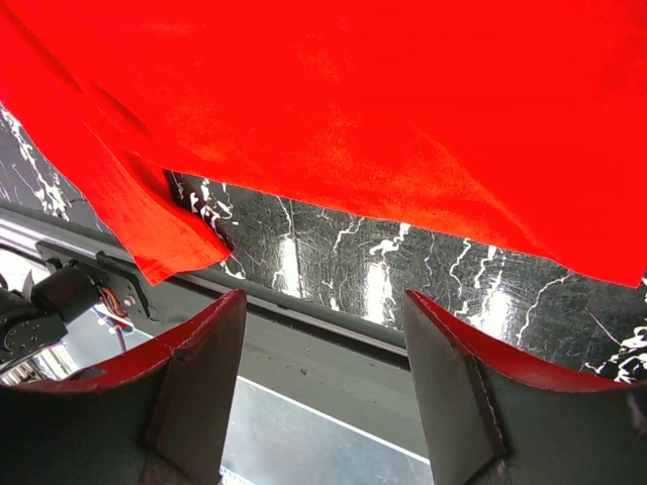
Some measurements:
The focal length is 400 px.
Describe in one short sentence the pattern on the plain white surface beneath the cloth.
The surface beneath the cloth is not plain white; it is black with white, marble-like veins.
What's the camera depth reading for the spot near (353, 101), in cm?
22
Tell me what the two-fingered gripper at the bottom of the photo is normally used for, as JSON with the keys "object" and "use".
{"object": "two-fingered gripper", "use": "grasping and holding objects"}
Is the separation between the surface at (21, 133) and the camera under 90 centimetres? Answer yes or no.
yes
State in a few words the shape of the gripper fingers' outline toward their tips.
Tapered, narrowing to a point
